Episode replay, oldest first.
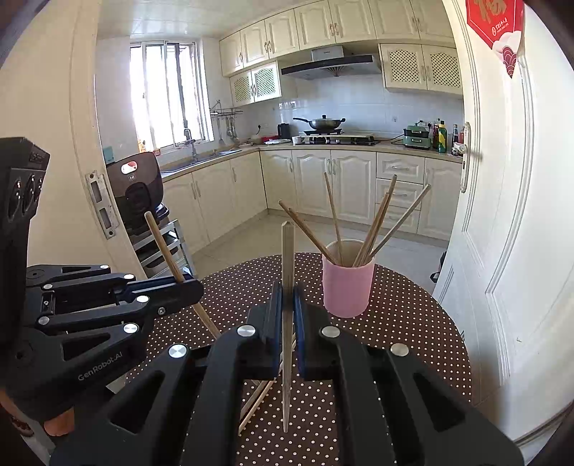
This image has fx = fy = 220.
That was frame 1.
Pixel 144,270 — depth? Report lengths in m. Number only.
0.84
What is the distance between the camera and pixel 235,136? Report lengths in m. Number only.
2.50
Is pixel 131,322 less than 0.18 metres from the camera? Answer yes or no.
Yes.
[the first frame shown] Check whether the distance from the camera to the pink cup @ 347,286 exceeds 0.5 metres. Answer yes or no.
No.
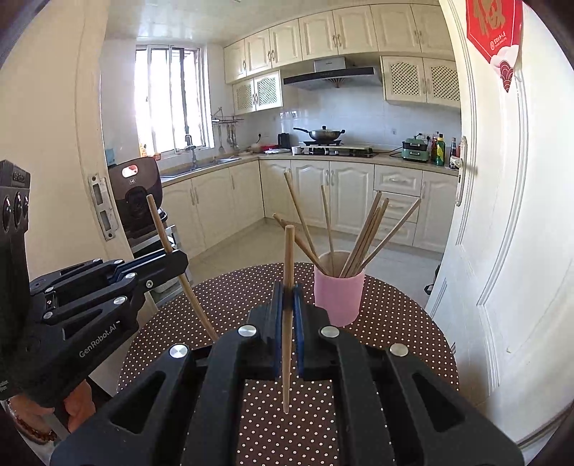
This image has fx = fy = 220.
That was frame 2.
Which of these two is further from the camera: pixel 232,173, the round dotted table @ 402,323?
pixel 232,173
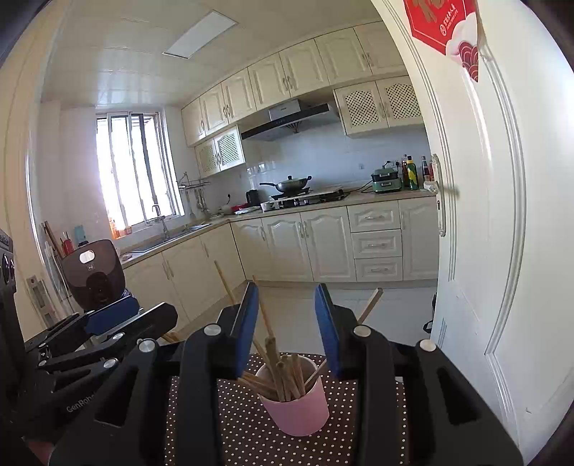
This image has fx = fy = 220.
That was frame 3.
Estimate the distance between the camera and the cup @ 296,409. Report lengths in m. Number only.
0.18
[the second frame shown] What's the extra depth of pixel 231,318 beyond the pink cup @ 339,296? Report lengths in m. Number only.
0.07
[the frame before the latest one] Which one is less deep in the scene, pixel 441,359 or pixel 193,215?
pixel 441,359
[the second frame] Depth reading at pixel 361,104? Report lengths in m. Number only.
1.81
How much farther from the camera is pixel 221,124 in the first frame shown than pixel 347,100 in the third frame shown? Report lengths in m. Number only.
0.76
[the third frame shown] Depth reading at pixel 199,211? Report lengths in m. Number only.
2.51
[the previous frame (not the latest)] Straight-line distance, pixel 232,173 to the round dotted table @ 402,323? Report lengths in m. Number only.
1.90
